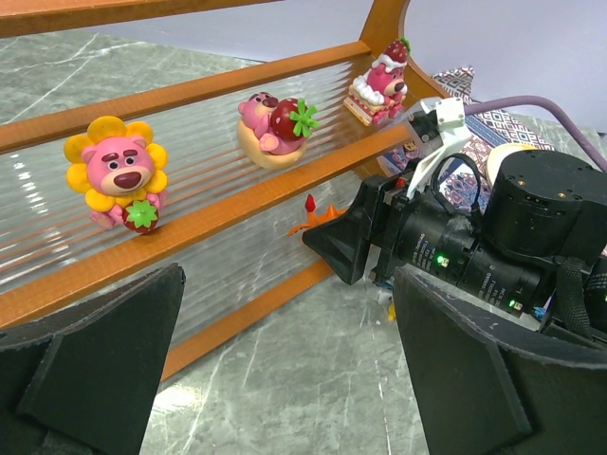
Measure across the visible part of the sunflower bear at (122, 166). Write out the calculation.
Real size: about 5.7 cm
Edges: (69, 184), (165, 153)
Apparent size = sqrt((165 - 69)^2 + (184 - 153)^2) = 101 px
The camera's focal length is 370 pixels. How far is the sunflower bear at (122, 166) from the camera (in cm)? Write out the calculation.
Depth = focal length * real size / apparent size = 370 * 5.7 / 101 = 20.9 cm
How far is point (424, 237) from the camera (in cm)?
29.3
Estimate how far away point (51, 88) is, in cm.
49.1
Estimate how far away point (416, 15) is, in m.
0.61
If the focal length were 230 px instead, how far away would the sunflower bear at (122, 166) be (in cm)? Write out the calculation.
Depth = focal length * real size / apparent size = 230 * 5.7 / 101 = 13.0 cm
